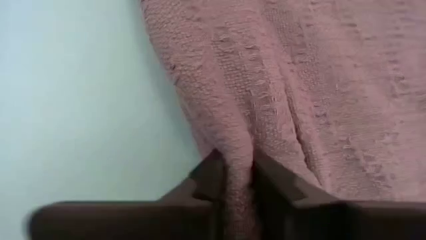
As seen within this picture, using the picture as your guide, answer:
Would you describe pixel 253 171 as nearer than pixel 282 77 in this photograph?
Yes

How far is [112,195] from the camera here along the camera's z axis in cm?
10.9

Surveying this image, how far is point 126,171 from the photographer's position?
0.112 metres

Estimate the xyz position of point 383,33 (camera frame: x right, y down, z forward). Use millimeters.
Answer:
(122, -63, 153)

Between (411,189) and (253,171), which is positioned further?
(411,189)

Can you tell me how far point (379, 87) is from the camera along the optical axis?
0.487ft

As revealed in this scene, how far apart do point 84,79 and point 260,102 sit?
0.098 m

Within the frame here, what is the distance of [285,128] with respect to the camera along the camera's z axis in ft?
0.384

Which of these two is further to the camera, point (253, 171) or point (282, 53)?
point (282, 53)

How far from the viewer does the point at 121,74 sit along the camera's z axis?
0.400 ft

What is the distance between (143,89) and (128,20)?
0.044 meters

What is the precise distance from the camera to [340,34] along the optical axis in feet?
0.477

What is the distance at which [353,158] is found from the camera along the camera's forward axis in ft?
0.447

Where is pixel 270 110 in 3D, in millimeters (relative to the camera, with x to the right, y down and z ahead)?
(30, -5, 115)

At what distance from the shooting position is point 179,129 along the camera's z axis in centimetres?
12.1

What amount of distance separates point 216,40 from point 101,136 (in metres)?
0.081

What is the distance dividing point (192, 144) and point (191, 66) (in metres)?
0.042
